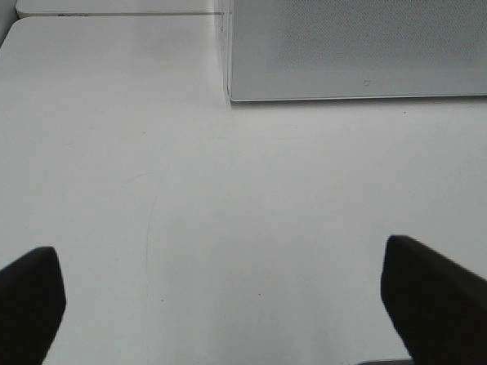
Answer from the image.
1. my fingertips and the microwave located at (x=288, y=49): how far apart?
The gap is 41.7 cm.
